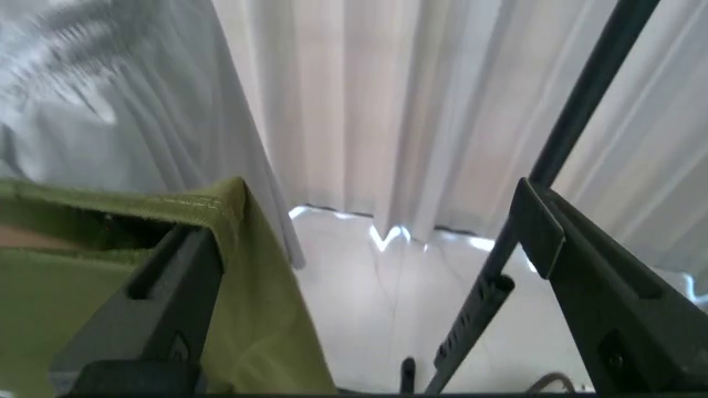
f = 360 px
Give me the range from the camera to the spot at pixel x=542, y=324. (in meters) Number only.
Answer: 1.185
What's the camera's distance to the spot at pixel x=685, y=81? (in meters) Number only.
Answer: 0.824
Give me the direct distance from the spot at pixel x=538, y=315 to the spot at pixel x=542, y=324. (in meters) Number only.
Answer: 0.033
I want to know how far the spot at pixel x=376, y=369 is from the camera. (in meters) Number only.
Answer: 1.048
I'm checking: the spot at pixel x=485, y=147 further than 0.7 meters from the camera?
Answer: Yes
